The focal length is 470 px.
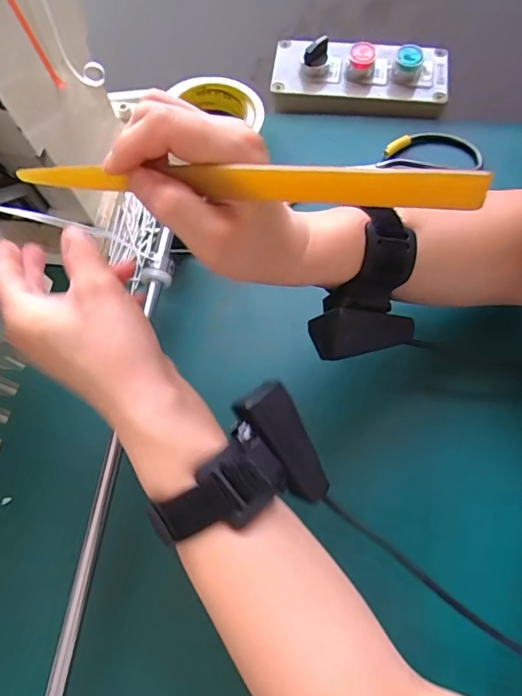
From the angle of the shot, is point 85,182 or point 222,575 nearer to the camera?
point 222,575

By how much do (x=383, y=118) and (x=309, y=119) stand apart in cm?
7.5

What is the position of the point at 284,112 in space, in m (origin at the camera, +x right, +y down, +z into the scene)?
(0.025, -0.243, 0.483)

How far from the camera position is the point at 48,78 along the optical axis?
0.326 meters

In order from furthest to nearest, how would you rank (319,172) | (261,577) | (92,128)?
(92,128) > (261,577) > (319,172)

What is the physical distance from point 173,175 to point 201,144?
0.82 inches

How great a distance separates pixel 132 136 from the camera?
20.1 cm

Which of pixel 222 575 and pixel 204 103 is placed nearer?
pixel 222 575

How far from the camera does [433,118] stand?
1.536 feet

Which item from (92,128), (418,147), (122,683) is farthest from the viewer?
(418,147)

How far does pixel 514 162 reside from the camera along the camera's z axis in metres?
0.459

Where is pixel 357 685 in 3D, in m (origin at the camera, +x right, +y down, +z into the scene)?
(0.042, 0.146, 0.202)

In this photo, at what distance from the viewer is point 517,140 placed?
45.2 cm

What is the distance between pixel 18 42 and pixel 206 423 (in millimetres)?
268

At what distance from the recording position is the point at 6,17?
0.279 m

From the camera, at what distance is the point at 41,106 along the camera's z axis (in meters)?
0.321

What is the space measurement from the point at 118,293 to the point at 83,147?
204 millimetres

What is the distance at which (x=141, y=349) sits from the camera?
226 mm

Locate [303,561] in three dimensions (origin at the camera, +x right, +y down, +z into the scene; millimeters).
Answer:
(20, 102, 224)

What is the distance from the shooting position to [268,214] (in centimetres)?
21.9

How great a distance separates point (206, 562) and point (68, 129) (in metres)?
0.321

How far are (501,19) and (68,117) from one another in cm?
81.3

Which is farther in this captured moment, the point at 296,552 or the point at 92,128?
the point at 92,128
